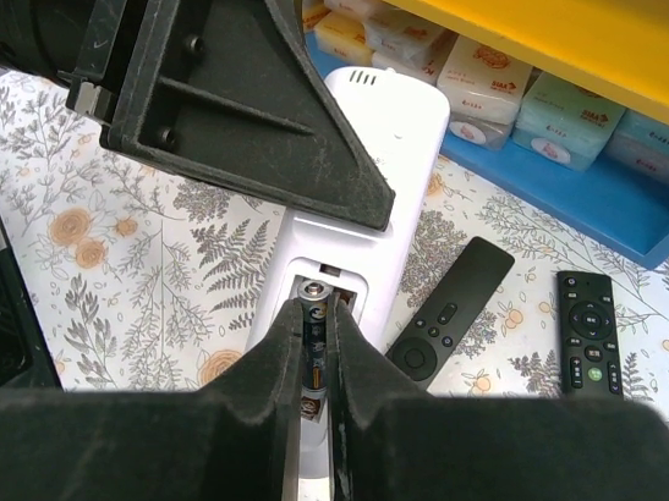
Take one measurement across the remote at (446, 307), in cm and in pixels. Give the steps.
Actual span ≈ 3.6 cm
Opposite edges: (430, 295), (469, 324)
Span in pixels = √((469 - 430)² + (324 - 295)²) = 49 px
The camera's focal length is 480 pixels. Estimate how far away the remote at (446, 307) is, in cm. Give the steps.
Depth = focal length · actual span / span in pixels = 480 · 3.6 / 49 = 35.3 cm
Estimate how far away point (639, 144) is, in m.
0.380
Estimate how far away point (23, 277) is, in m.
0.427
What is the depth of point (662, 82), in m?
0.280
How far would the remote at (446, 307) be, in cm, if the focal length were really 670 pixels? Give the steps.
Depth = focal length · actual span / span in pixels = 670 · 3.6 / 49 = 49.2 cm
